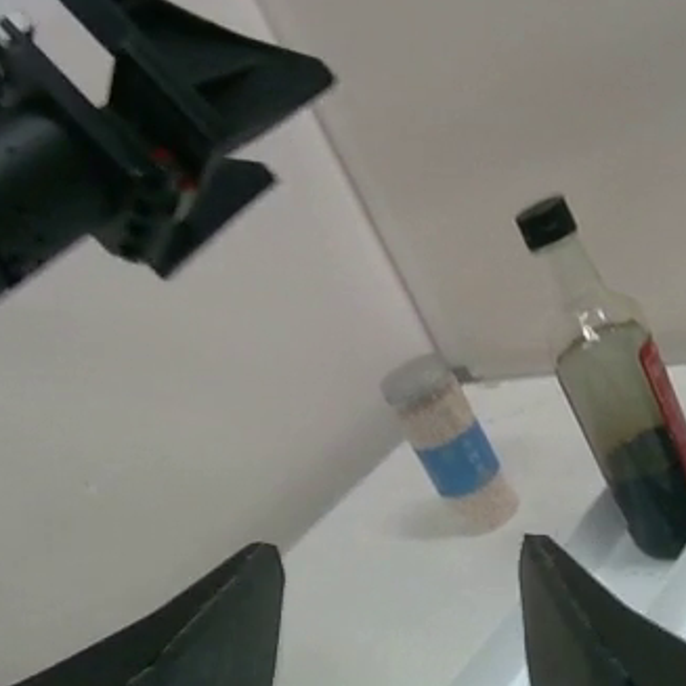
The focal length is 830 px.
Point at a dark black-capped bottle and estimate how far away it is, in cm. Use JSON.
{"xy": [617, 412], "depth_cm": 50.3}
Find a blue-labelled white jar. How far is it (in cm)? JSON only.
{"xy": [456, 443], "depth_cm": 66.9}
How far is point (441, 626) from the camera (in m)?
0.62
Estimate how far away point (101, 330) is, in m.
0.79
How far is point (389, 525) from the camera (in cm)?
79.6
